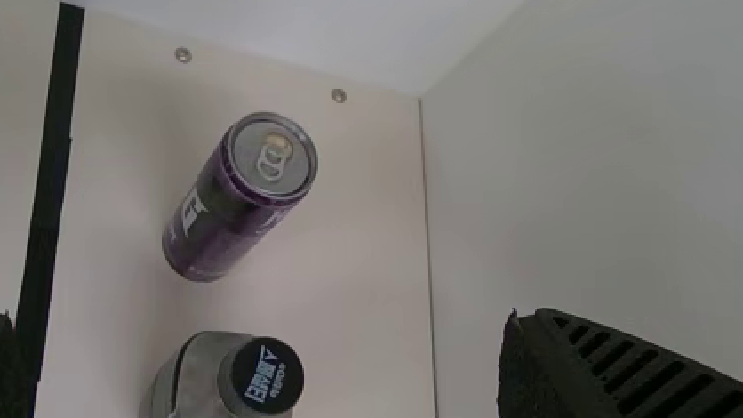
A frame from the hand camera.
Prompt: is the black-and-purple drink can at (262, 171) over 10 centimetres wide
Answer yes or no.
Response: No.

Prompt: What's the depth of the black-and-purple drink can at (262, 171) in this frame? Spell it out.
Response: Thirty-nine centimetres.

Prompt: At what distance from the camera does the bottle at (217, 402) appear? Spell it out.
Response: Thirty-five centimetres.

